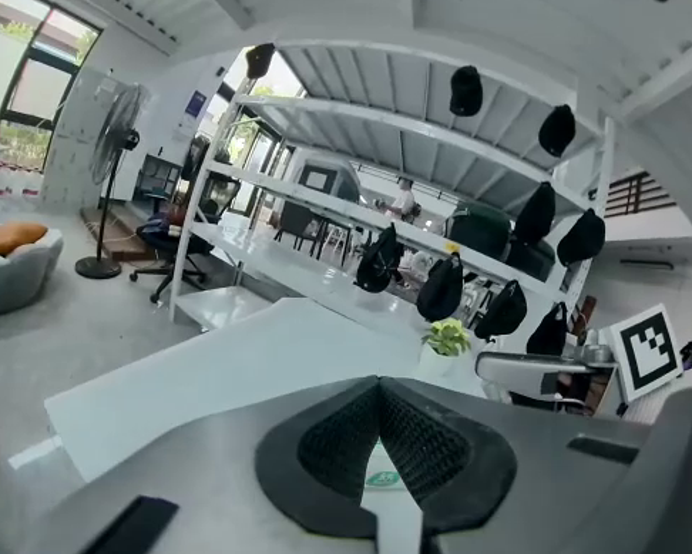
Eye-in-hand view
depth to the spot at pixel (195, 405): 22.4 centimeters
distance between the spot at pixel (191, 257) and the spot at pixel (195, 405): 201.5 centimeters
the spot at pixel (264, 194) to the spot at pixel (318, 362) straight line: 153.9 centimeters
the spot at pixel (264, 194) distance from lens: 158.9 centimeters
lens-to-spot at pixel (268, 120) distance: 122.4 centimeters
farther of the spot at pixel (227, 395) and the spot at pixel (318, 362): The spot at pixel (318, 362)
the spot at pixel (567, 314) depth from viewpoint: 59.4 centimeters
